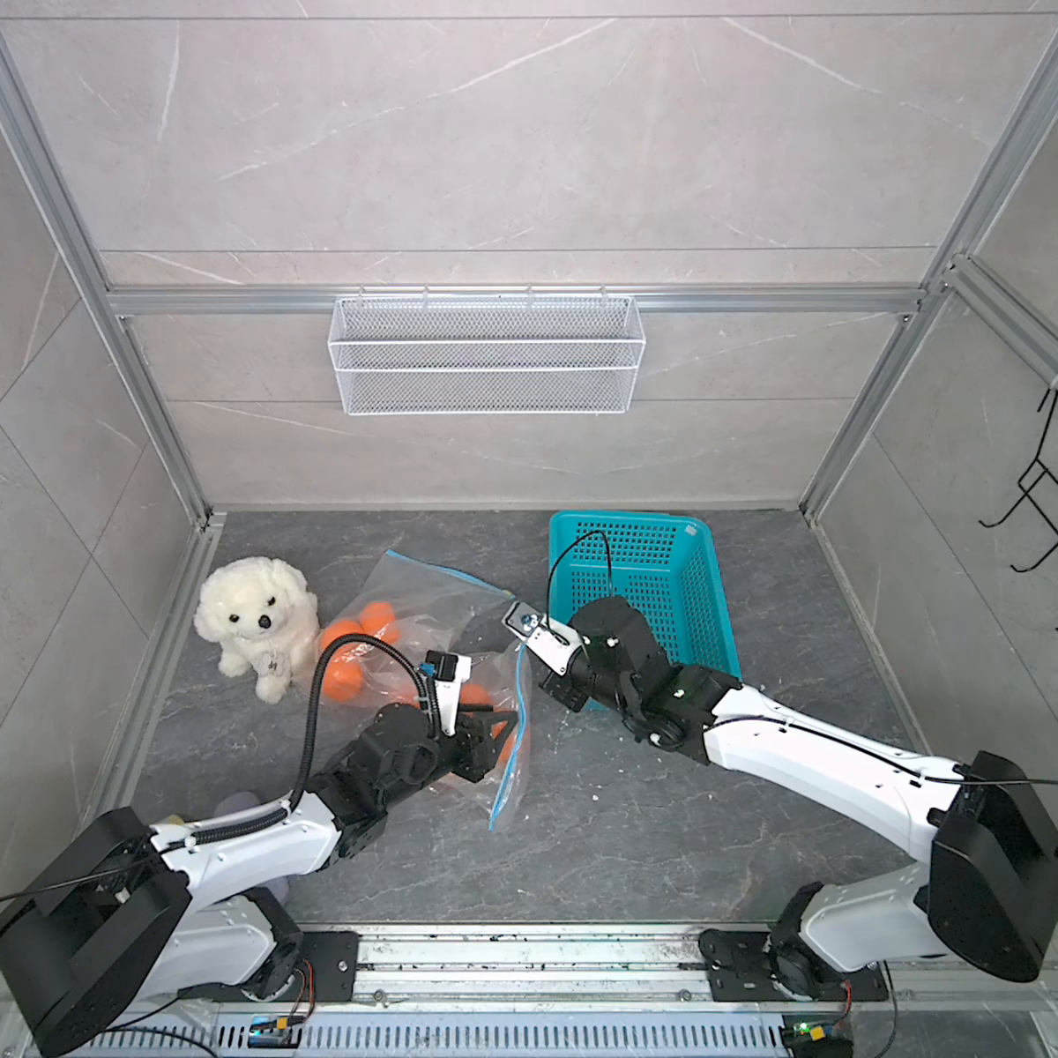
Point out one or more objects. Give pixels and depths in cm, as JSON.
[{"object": "aluminium mounting rail", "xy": [623, 969], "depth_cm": 76.2}, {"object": "white plush dog toy", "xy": [262, 613], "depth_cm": 86.1}]
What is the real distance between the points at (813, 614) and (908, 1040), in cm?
58.3
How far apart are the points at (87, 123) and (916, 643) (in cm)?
133.8
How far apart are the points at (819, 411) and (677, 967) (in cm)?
89.0
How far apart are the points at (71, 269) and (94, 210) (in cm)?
8.5
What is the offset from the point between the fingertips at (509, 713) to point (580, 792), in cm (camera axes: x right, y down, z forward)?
10.3, 12.6, 7.5
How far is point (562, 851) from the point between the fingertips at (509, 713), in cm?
19.9
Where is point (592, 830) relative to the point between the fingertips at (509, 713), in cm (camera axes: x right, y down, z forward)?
11.3, 16.5, 4.2
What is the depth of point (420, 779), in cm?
69.8
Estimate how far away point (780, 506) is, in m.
1.261
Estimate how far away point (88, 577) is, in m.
0.927
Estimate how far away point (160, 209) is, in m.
0.855
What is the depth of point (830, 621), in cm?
107.2
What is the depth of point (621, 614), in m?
0.623
